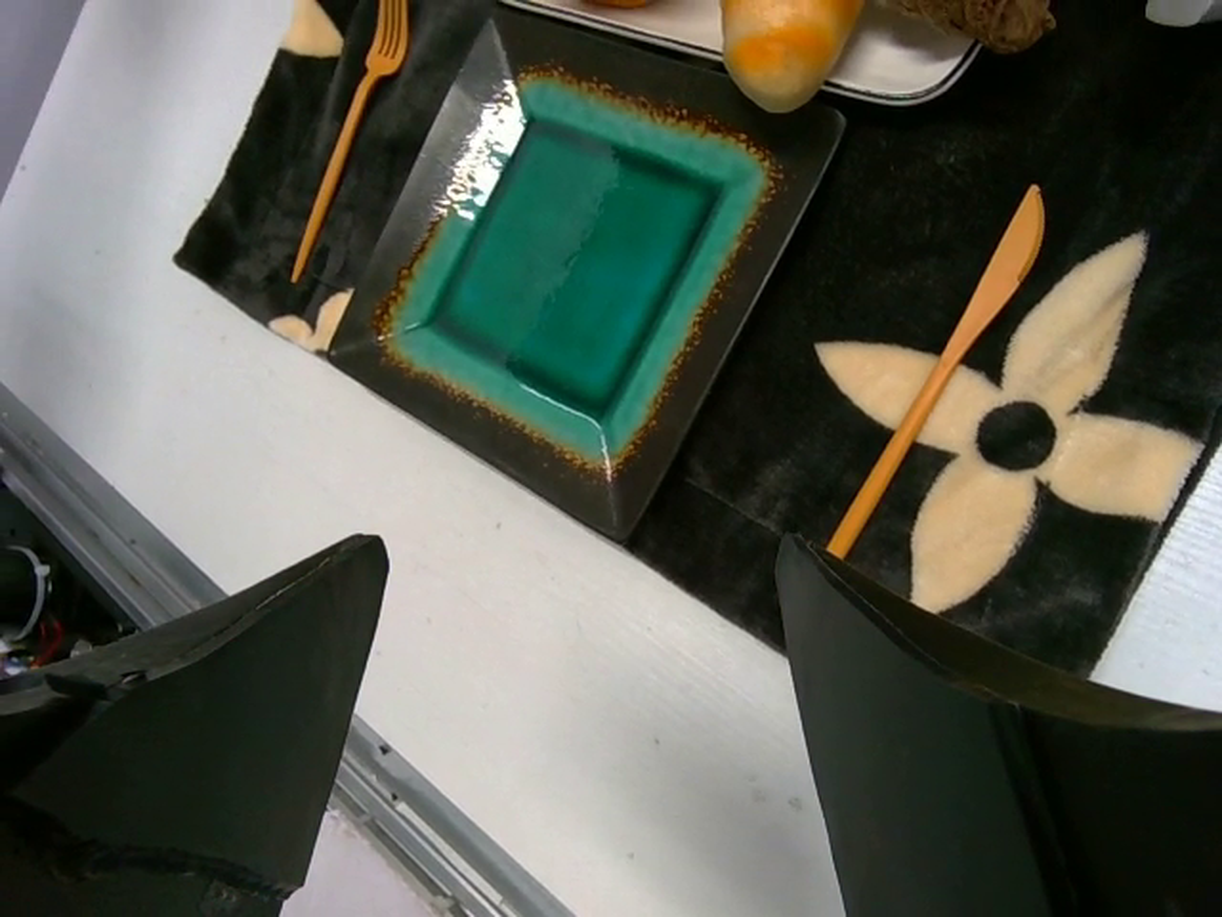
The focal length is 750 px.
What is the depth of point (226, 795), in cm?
8.7
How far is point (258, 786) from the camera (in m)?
0.095
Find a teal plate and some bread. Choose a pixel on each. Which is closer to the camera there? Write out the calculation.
Teal plate: at (600, 205), depth ≈ 36.4 cm
Bread: at (783, 46), depth ≈ 27.9 cm
Depths: 27.9 < 36.4
Closer: bread
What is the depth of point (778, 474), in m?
0.318
